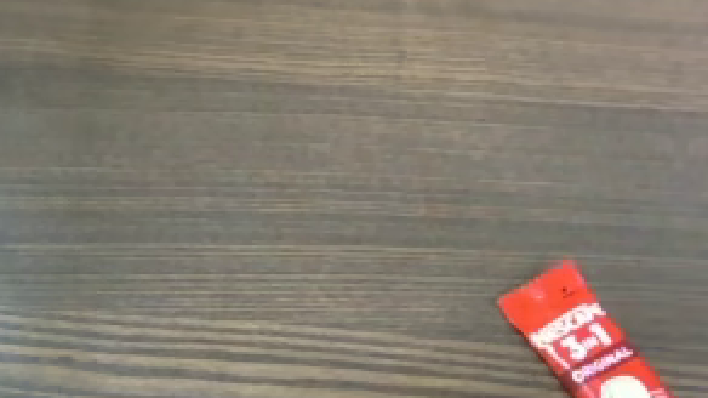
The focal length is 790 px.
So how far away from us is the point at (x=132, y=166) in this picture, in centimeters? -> 30.9 cm
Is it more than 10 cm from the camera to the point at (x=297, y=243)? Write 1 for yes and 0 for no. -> 1
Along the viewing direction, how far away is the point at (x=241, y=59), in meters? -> 0.353 m
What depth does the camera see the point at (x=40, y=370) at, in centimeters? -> 25.5 cm
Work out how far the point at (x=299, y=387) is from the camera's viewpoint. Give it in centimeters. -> 26.9 cm
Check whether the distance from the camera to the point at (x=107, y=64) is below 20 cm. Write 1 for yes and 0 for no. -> 0
